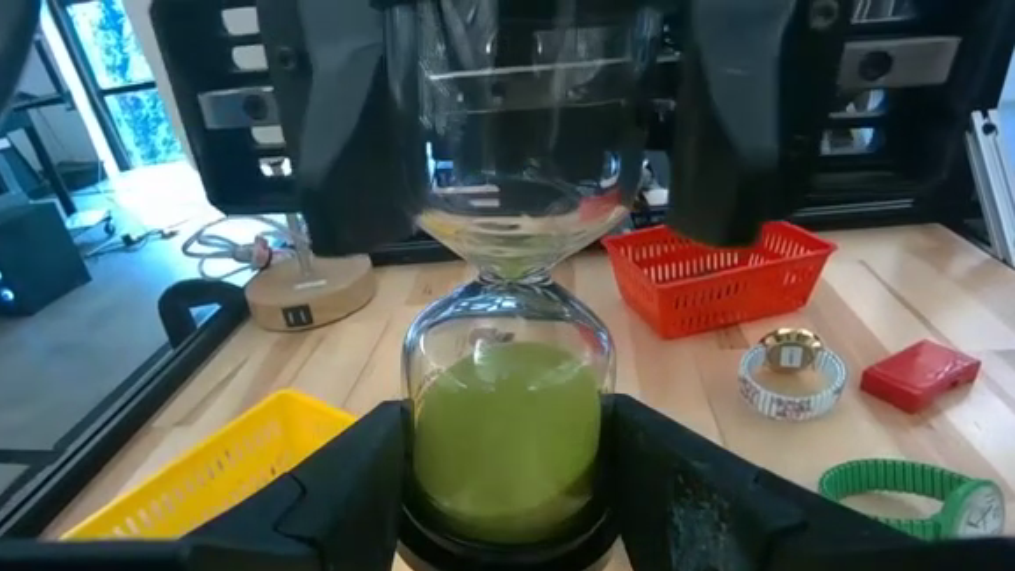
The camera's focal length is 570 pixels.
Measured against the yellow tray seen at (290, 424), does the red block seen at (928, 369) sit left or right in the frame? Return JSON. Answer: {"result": "right"}
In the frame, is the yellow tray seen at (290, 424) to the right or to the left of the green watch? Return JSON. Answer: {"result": "left"}
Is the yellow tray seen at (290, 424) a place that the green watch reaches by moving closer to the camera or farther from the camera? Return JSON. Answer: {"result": "farther"}
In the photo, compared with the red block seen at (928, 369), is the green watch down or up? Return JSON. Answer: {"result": "down"}
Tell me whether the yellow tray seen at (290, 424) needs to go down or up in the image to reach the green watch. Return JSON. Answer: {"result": "down"}
